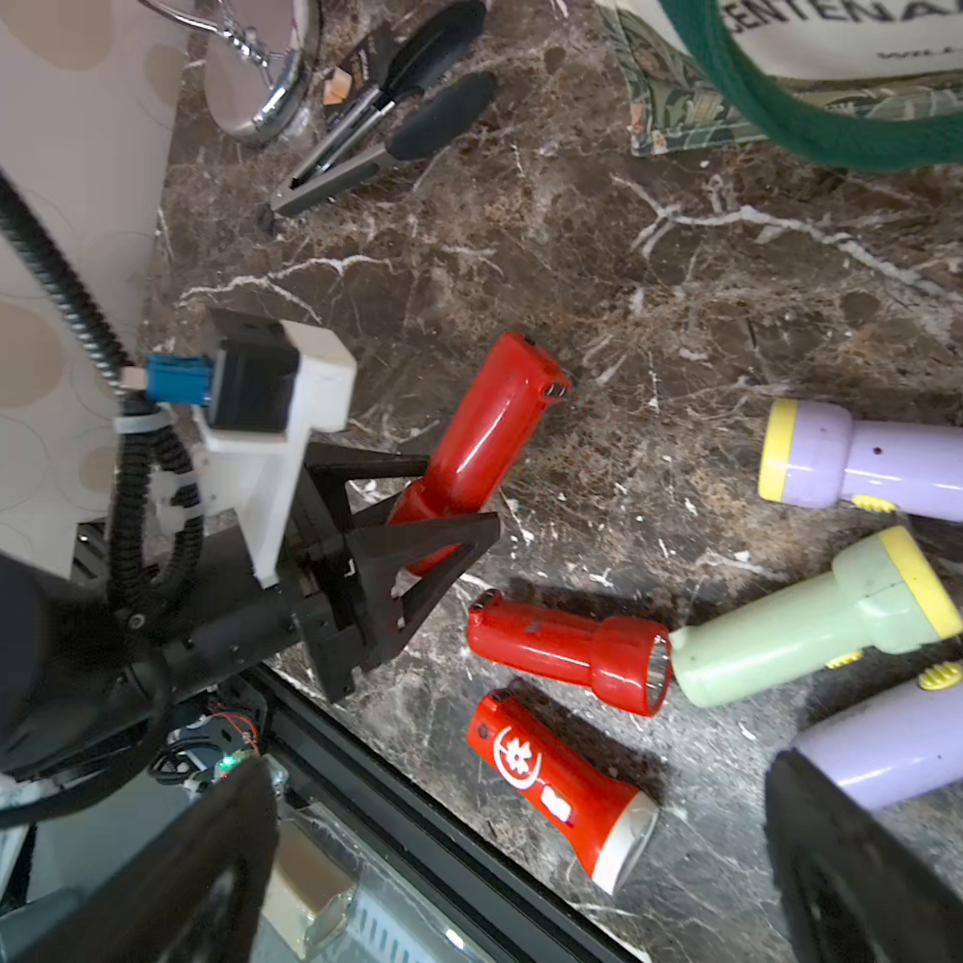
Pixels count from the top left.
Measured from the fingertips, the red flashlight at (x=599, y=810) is 0.222 m away.
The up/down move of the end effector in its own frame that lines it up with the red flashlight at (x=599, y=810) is 0.184 m down.
